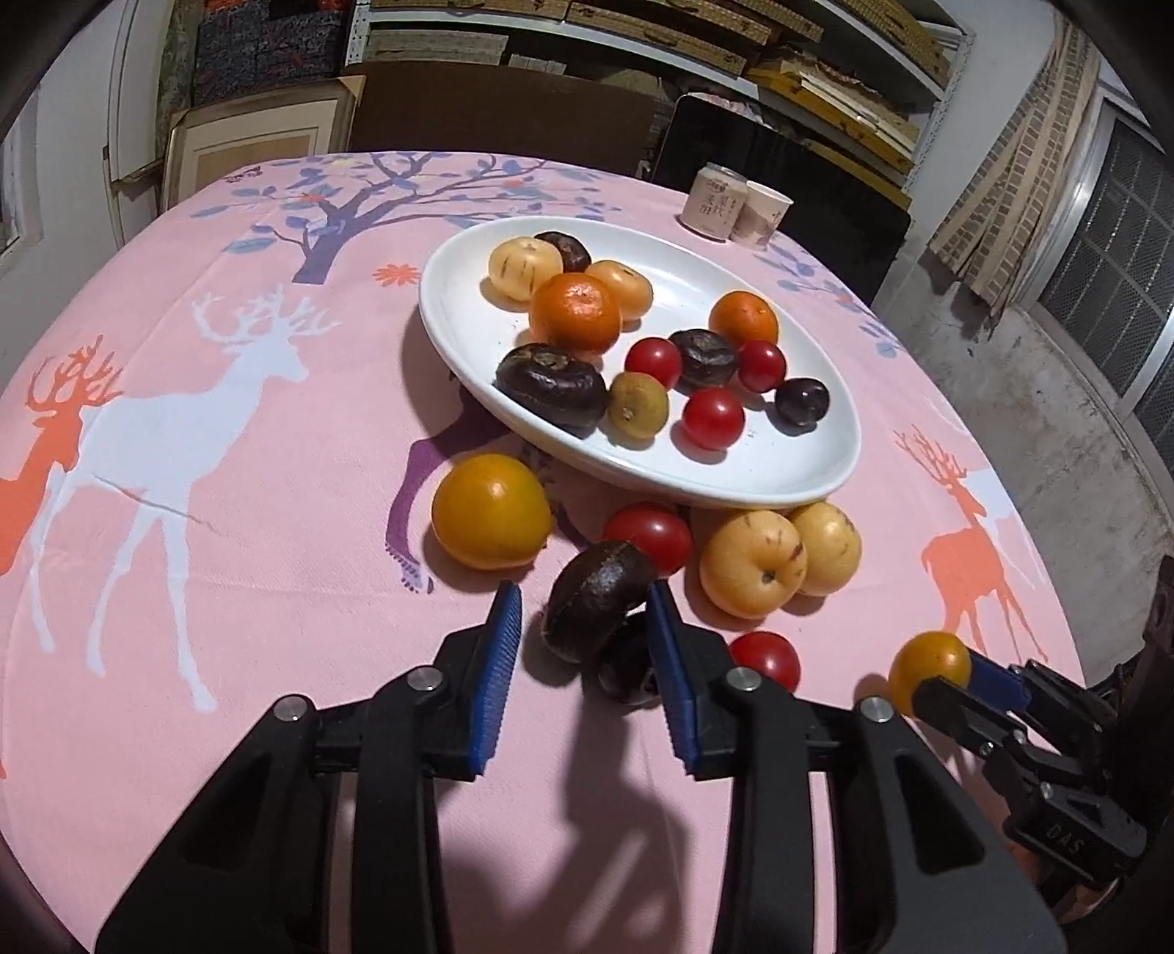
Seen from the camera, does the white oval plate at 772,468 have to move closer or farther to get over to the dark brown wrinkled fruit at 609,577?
closer
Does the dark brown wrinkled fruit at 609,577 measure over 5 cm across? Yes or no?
no
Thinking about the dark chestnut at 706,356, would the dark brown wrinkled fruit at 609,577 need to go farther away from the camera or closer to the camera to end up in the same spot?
farther
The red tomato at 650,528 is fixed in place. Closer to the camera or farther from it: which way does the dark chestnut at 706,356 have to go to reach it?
closer
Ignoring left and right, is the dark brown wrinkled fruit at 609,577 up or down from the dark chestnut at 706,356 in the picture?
down
